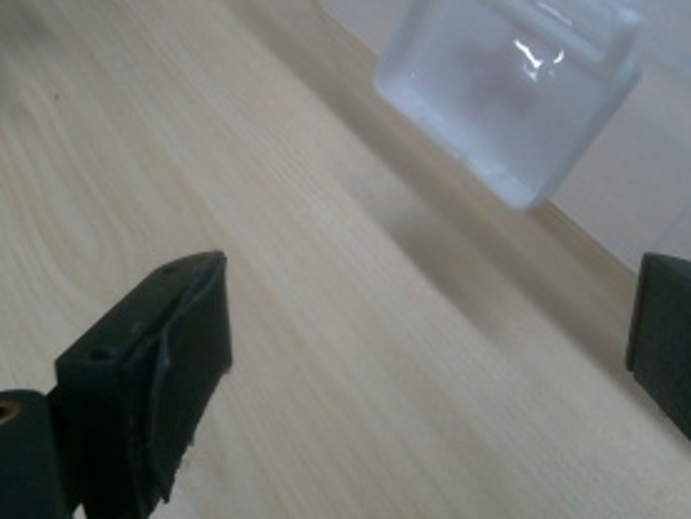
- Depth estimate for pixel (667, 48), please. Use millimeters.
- about 228 millimeters
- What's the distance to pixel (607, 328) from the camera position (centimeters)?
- about 18.2 centimeters
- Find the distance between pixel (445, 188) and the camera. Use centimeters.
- about 21.3 centimeters
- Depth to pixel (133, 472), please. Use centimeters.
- about 6.9 centimeters
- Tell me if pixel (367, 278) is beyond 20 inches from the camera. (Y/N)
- N
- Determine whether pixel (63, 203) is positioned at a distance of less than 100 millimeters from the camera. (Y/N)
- N
